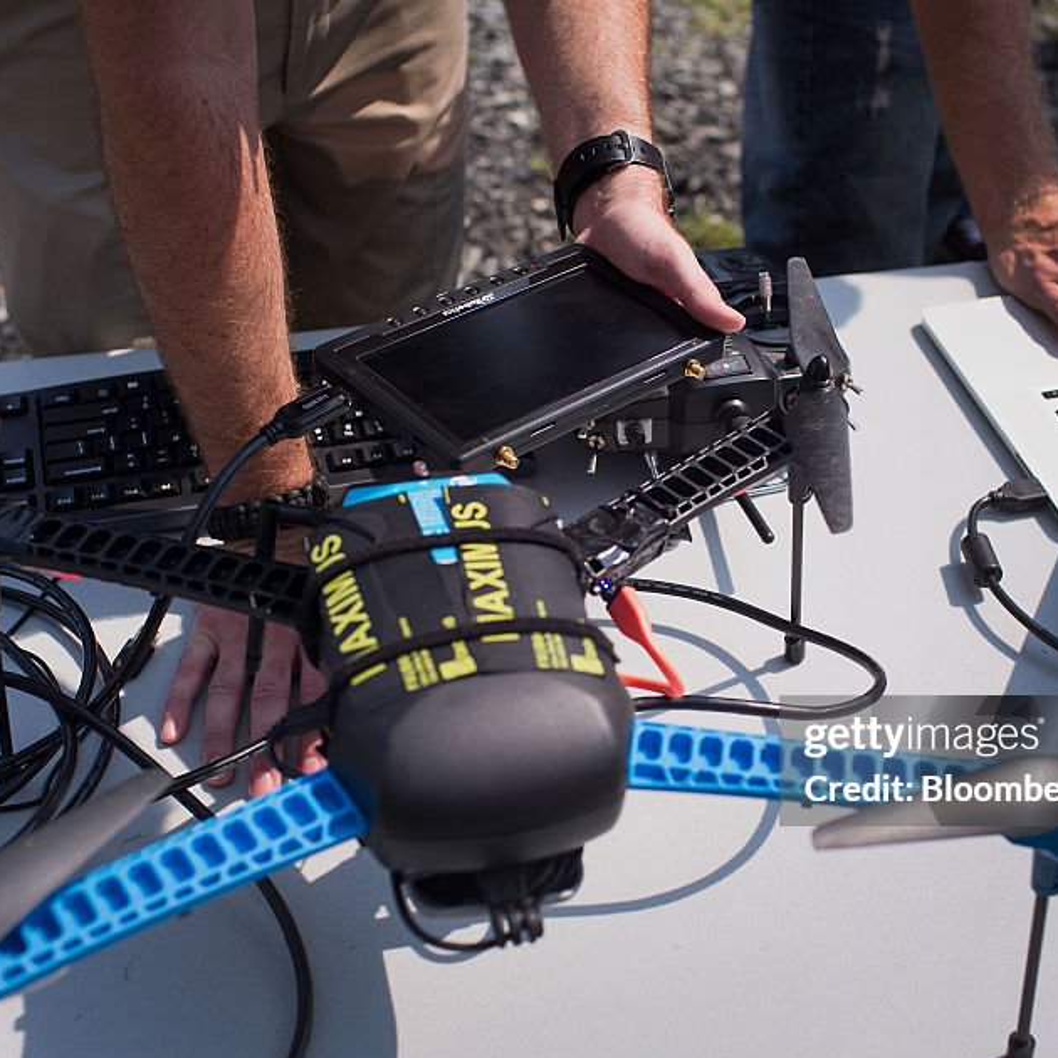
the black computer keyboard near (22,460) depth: 1.32 meters
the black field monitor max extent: 0.22 meters
